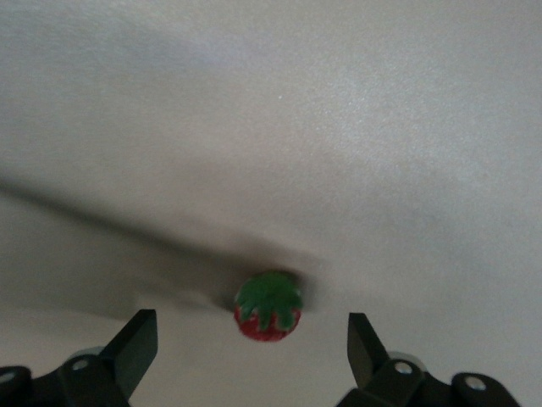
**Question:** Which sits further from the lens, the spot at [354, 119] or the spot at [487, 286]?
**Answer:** the spot at [487, 286]

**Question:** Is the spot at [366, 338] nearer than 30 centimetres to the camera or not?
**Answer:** yes

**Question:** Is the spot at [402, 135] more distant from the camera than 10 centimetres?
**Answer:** yes

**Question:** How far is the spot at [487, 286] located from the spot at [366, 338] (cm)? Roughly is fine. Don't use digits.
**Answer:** ten centimetres

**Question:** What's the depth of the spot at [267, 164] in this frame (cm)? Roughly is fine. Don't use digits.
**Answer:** fourteen centimetres

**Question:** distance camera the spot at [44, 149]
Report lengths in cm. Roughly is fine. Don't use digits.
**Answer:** thirteen centimetres

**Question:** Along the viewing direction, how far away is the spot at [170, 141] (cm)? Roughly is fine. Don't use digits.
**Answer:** fourteen centimetres

